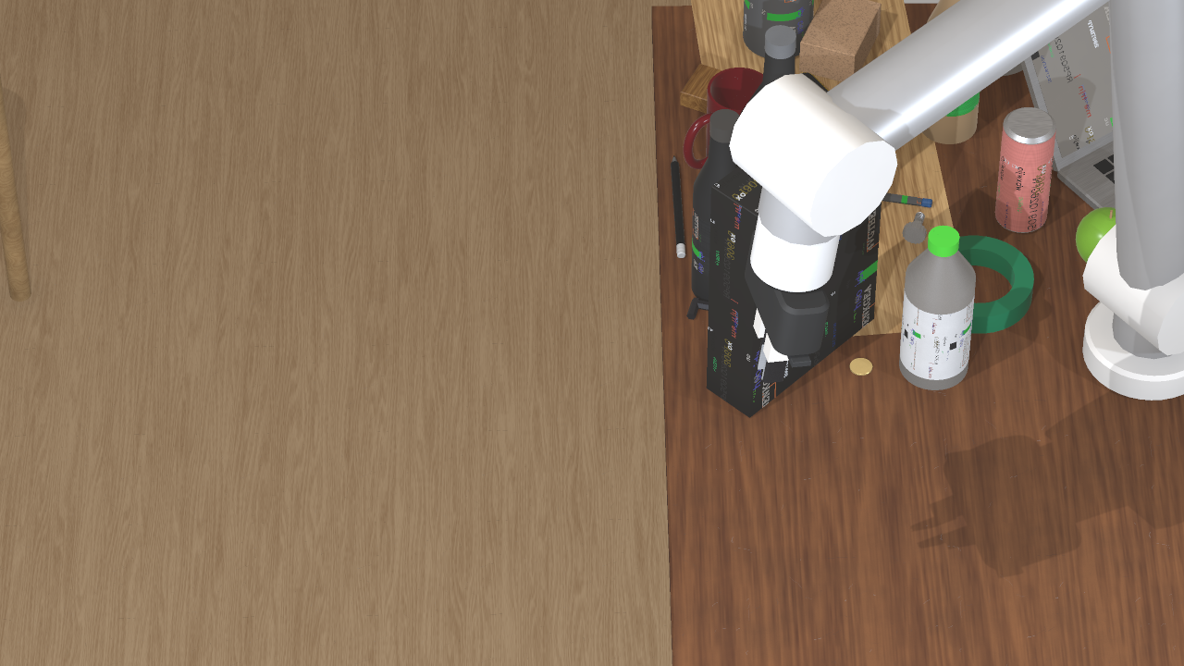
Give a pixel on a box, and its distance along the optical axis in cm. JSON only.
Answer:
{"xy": [840, 38], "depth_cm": 449.0}

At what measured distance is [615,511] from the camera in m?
5.289

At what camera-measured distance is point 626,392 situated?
5.427 meters

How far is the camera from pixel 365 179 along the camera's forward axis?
224.16 inches

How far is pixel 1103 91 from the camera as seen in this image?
14.472ft

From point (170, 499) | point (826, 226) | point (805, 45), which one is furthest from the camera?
point (170, 499)

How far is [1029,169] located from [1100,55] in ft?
0.634

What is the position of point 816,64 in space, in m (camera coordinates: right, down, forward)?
(0.237, -0.284, 4.500)

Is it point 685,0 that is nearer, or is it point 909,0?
point 909,0

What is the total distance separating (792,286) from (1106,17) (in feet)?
2.822

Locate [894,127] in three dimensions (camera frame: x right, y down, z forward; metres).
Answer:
(0.256, -0.174, 3.610)

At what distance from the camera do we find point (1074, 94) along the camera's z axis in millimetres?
4393

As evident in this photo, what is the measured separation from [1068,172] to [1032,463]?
1.300 ft

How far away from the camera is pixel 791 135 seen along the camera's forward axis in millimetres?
3576

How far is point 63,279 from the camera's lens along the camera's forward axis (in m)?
5.568

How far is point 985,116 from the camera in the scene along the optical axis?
14.663 feet

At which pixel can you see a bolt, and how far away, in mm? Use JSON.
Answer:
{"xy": [915, 229], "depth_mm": 4325}

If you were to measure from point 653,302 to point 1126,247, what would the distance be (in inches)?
59.81

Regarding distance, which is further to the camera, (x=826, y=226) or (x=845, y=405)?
(x=845, y=405)
